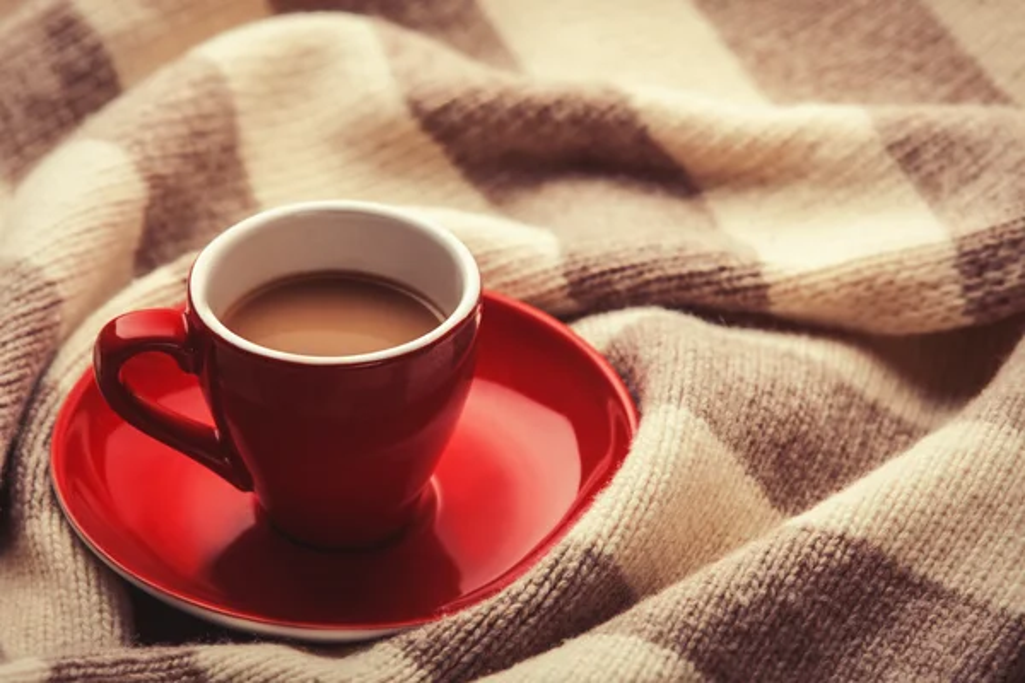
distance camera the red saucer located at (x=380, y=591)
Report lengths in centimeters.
47.5 cm
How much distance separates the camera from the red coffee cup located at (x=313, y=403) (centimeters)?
44.7 cm
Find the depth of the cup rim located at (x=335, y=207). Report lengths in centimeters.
49.4 cm
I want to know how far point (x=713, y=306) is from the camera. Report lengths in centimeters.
56.3 cm
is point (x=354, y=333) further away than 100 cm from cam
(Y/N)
N
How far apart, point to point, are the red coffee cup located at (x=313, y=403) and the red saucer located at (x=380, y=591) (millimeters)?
58 mm
